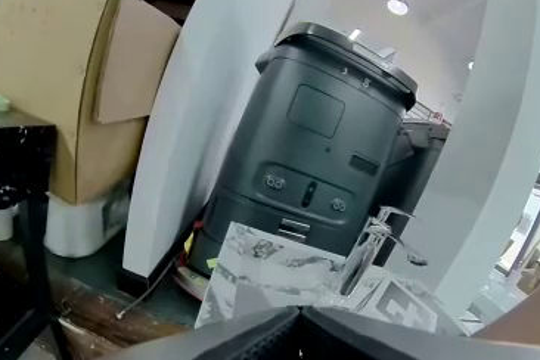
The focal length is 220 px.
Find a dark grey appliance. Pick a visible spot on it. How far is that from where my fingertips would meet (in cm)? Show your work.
Where the fingertips would meet: at (313, 299), depth ~ 11.0 cm
Dark grey appliance: at (319, 127), depth ~ 66.4 cm
Forward = object depth - fingertip depth = 66.4 - 11.0 = 55.4 cm
Right of the fingertips ~ 5.7 cm
Down from the fingertips ~ -26.8 cm
Straight-line distance = sqrt(forward**2 + right**2 + down**2) = sqrt(55.4**2 + 5.7**2 + (-26.8)**2) = 61.8 cm
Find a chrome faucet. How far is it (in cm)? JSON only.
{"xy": [372, 238], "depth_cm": 35.1}
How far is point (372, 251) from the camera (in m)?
0.356
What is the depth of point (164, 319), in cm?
62.0
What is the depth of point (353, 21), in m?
3.553
